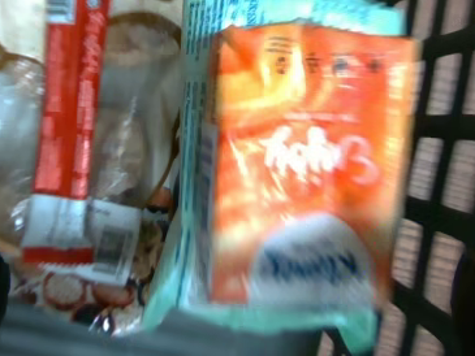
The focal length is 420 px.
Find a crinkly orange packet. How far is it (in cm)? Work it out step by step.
Pixel: (307, 130)
Endpoints: (290, 306), (316, 26)
Size in pixels = √((316 − 290)² + (306 − 26)²) = 281 px
True size ≈ 7.5 cm
Distance = focal length × true size / size in pixels = 420 × 7.5 / 281 = 11.2 cm
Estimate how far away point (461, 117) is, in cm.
16.2
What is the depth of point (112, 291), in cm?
20.8
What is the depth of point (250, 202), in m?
0.109
